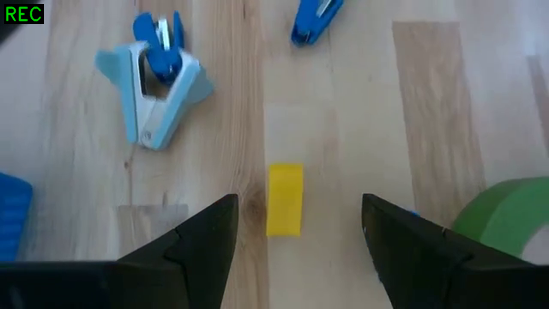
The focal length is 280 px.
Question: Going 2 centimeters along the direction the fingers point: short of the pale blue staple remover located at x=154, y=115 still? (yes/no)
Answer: yes

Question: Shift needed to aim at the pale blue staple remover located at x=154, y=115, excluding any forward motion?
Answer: left by 7.6 centimeters and up by 2.5 centimeters

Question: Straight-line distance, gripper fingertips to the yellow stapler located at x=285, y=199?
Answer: 3.0 centimeters

